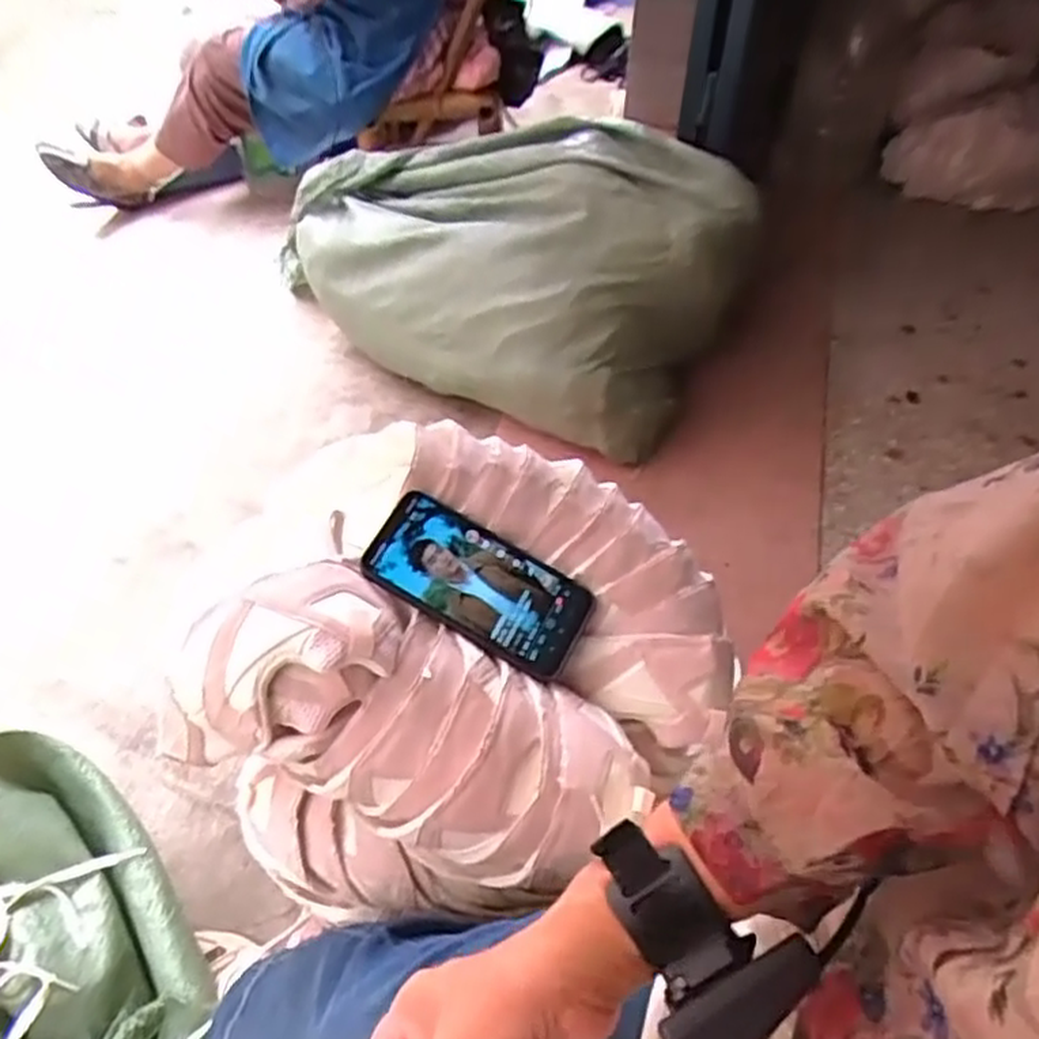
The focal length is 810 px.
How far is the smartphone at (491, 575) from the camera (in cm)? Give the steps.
Opposite edges: (380, 528), (575, 645)
Real span across the line of sight ≈ 16.6 cm
Span in the image = √((575 − 380)² + (645 − 528)²) = 227 px
Depth = focal length × real span ÷ span in the image = 810 × 16.6 ÷ 227 = 59.2 cm
